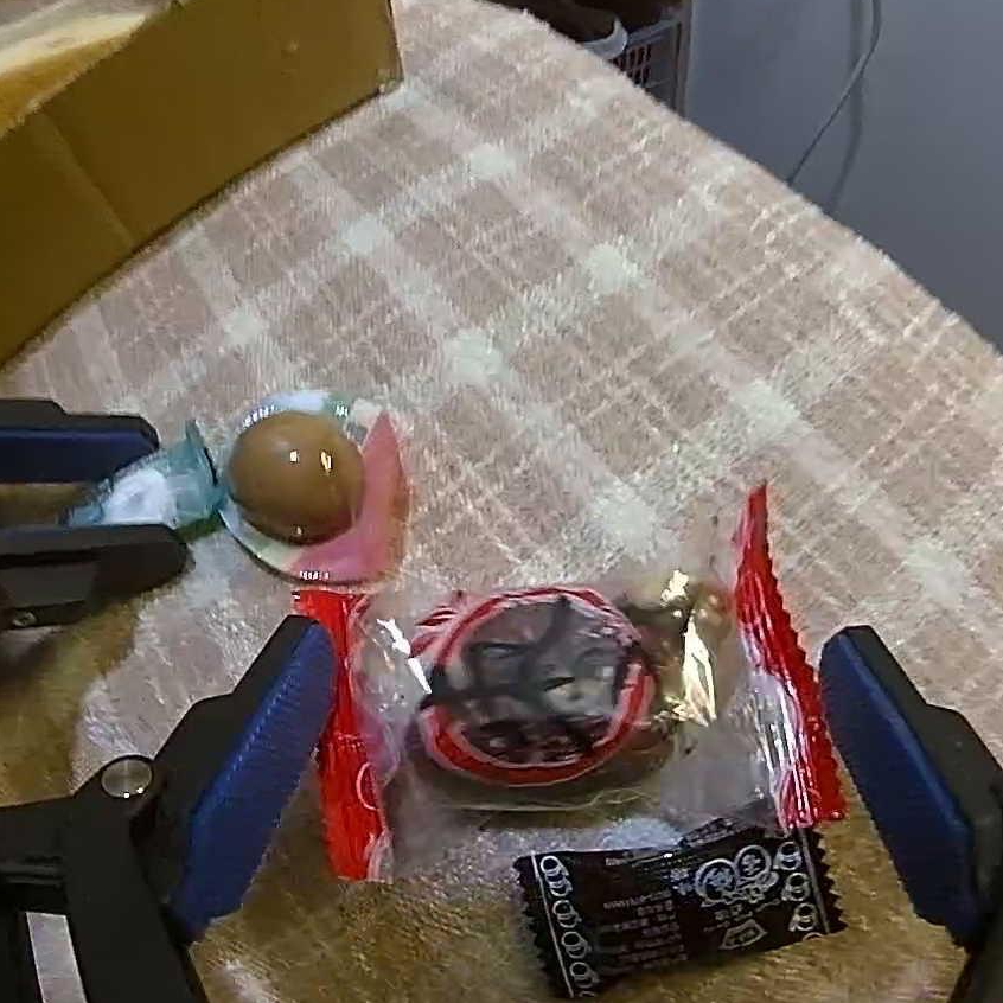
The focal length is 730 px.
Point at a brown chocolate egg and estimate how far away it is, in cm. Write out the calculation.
Position in the image: (292, 462)
Opposite edges: (295, 411), (295, 543)
Span in pixels = 543 - 411 = 132 px
True span ≈ 2.6 cm
Depth = focal length * true span / span in pixels = 730 * 2.6 / 132 = 14.4 cm
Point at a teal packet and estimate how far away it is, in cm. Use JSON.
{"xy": [173, 489], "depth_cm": 14.1}
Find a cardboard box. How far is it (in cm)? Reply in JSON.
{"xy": [272, 29], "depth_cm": 15.9}
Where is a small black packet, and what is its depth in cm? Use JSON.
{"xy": [727, 890], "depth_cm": 10.1}
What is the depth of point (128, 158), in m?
0.154
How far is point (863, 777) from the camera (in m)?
0.087
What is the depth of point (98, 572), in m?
0.118
